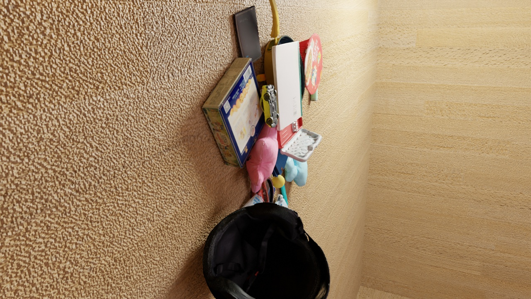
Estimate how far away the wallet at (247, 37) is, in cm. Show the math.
Endpoints: (244, 9), (253, 61)
Physical size ≈ 12.6 cm
Size in pixels = √((253 − 244)² + (61 − 9)²) = 53 px
Focal length ≈ 380 px
Depth = focal length × physical size ÷ size in pixels = 380 × 12.6 ÷ 53 = 90.3 cm
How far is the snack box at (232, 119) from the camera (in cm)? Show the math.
Endpoints: (224, 73), (243, 164)
Physical size ≈ 21.2 cm
Size in pixels = √((243 − 224)² + (164 − 73)²) = 93 px
Depth = focal length × physical size ÷ size in pixels = 380 × 21.2 ÷ 93 = 86.6 cm
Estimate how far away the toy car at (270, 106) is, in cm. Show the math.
Endpoints: (266, 85), (271, 127)
Physical size ≈ 10.3 cm
Size in pixels = √((271 − 266)² + (127 − 85)²) = 42 px
Depth = focal length × physical size ÷ size in pixels = 380 × 10.3 ÷ 42 = 93.2 cm
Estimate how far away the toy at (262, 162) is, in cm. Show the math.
Endpoints: (276, 127), (251, 190)
Physical size ≈ 17.2 cm
Size in pixels = √((276 − 251)² + (190 − 127)²) = 68 px
Depth = focal length × physical size ÷ size in pixels = 380 × 17.2 ÷ 68 = 96.1 cm
